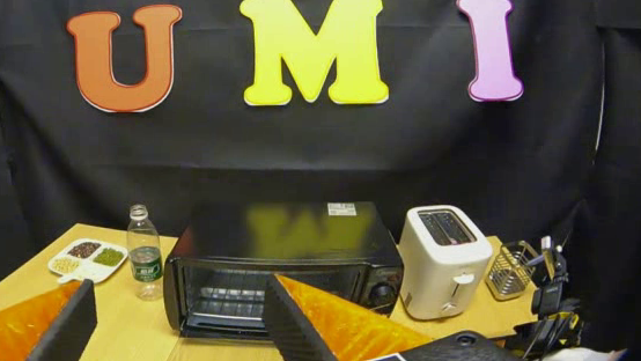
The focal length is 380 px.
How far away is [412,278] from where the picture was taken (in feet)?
1.924

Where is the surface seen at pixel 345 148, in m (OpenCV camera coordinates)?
(0.057, -0.078, 0.823)

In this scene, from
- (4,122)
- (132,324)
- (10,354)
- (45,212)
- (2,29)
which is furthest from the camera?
(45,212)

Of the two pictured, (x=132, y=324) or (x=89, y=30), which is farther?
(x=89, y=30)

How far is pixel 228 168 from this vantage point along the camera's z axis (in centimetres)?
81.7

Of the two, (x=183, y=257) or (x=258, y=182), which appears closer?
(x=183, y=257)

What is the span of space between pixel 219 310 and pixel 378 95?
588 mm

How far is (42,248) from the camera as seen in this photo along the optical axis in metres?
0.863

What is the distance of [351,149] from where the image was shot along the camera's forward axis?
825 mm

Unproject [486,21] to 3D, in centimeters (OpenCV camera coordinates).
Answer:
(43.8, -38.9, 75.8)

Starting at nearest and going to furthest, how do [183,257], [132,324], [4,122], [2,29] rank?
1. [183,257]
2. [132,324]
3. [2,29]
4. [4,122]

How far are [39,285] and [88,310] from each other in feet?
1.991

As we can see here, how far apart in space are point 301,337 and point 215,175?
2.452 ft

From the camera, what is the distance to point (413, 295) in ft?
1.881

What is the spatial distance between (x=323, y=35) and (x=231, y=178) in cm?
42.0

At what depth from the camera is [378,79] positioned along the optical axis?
79.8 cm

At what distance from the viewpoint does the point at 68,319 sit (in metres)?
0.095

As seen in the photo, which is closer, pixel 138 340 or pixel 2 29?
pixel 138 340

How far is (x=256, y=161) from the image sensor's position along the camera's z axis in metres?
0.816

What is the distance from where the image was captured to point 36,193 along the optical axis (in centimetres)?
79.4

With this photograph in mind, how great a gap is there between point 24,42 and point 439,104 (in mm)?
1029

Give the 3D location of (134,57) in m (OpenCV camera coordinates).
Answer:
(-0.413, -0.320, 0.719)

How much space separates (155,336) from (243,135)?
1.662 ft
